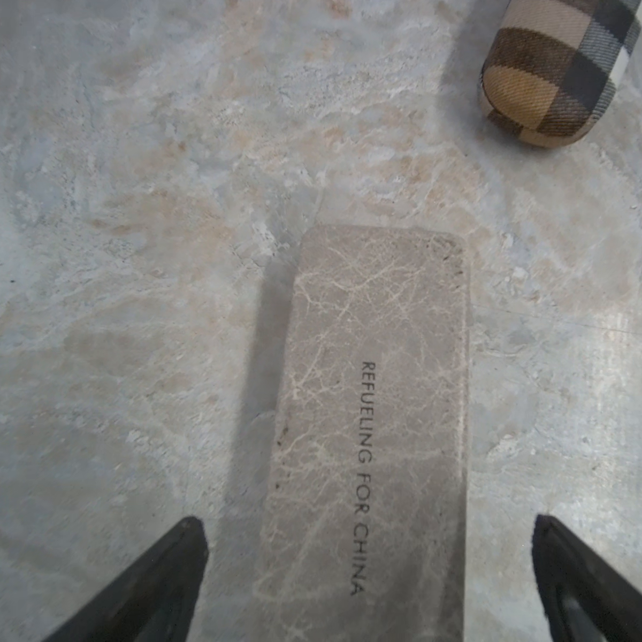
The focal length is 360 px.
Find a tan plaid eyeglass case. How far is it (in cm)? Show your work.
Location: (555, 65)
Endpoints: (497, 33), (617, 83)
Span in the image = √((617 - 497)² + (83 - 33)²) = 130 px
Physical span ≈ 5.6 cm
Depth = focal length × physical span / span in the image = 360 × 5.6 / 130 = 15.5 cm
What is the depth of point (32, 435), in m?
0.15
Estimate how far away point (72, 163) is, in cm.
18.5
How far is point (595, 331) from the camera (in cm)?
16.0
